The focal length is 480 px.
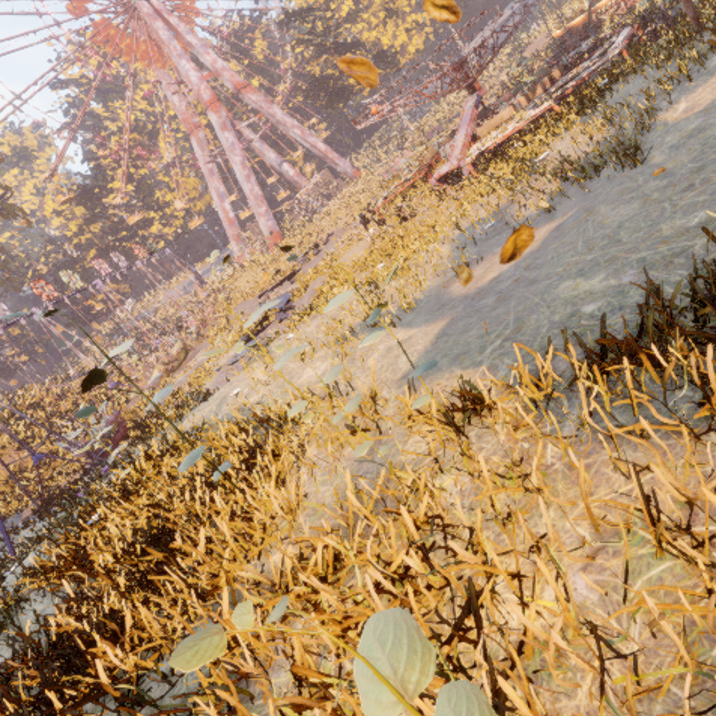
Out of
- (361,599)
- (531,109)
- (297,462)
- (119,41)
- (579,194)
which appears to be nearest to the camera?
(361,599)

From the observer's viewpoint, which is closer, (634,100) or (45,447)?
(634,100)

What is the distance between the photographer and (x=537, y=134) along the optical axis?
491 inches

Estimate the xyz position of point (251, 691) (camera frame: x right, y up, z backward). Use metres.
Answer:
(-0.66, -2.12, -3.40)

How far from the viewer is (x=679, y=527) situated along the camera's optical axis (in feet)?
7.01

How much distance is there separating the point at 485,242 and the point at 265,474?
21.5ft

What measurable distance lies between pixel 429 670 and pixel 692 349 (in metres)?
2.70

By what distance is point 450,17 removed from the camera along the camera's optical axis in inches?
154

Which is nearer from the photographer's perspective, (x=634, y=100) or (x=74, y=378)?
(x=634, y=100)

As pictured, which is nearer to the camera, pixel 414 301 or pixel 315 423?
pixel 315 423

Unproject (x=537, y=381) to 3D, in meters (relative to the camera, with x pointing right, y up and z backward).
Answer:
(1.35, -0.16, -3.52)

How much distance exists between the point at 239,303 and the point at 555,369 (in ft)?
106

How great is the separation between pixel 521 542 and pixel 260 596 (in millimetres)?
2089

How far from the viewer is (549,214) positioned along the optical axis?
26.6ft

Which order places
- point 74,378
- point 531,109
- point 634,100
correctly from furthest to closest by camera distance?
point 74,378 → point 531,109 → point 634,100

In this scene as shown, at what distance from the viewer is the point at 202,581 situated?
448 cm

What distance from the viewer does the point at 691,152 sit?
5619 millimetres

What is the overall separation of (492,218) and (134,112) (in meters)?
77.6

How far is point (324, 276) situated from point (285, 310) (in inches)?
91.5

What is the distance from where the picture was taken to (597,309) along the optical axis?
13.6ft

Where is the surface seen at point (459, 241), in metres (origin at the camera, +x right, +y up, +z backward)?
(2.25, 2.58, -10.21)

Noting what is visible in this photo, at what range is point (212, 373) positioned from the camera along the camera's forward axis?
59.7ft

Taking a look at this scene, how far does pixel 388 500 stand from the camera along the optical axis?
3961 mm
